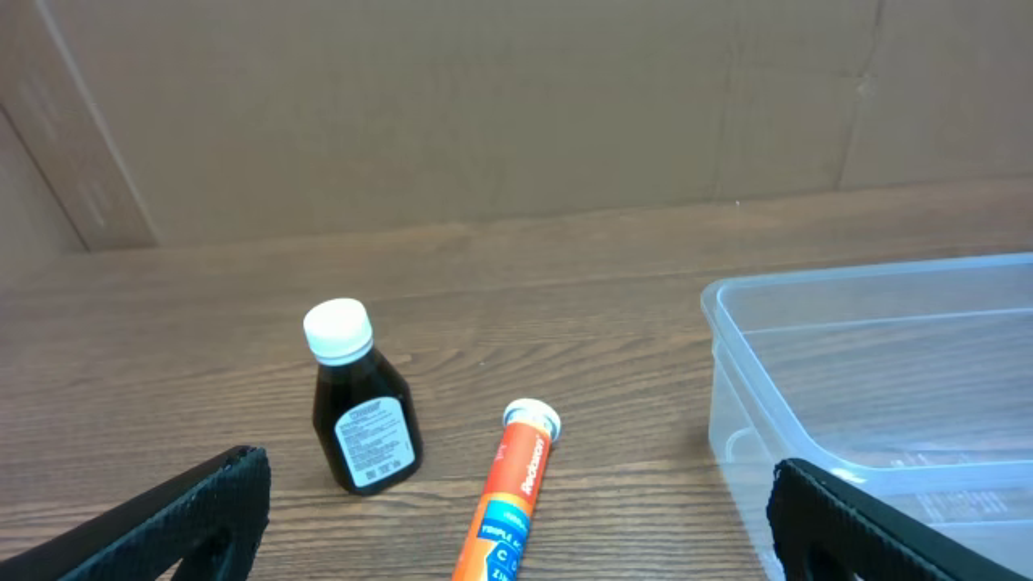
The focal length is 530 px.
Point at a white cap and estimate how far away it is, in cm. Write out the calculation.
Location: (339, 331)
Edges: (328, 300), (348, 362)
Span in pixels = sqrt((348 - 328)**2 + (362 - 300)**2) = 65 px
Actual span ~ 3.2 cm
Depth = focal length * actual span / span in pixels = 530 * 3.2 / 65 = 26.1 cm
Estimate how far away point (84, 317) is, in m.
0.498
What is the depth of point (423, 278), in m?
0.507
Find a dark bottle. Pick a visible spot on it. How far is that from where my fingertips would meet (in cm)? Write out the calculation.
Where the fingertips would meet: at (513, 478), depth ~ 9.5 cm
Dark bottle: at (363, 413), depth ~ 26.7 cm
Forward = object depth - fingertip depth = 26.7 - 9.5 = 17.2 cm
Right of the fingertips ~ -7.8 cm
Down from the fingertips ~ 2.8 cm
Straight-line distance = sqrt(forward**2 + right**2 + down**2) = sqrt(17.2**2 + (-7.8)**2 + 2.8**2) = 19.1 cm
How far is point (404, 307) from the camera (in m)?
0.466
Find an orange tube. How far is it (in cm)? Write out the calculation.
Location: (501, 526)
Edges: (484, 487), (535, 503)
Span in pixels = sqrt((535 - 484)**2 + (503 - 487)**2) = 53 px
Actual span ~ 2.6 cm
Depth = focal length * actual span / span in pixels = 530 * 2.6 / 53 = 26.0 cm
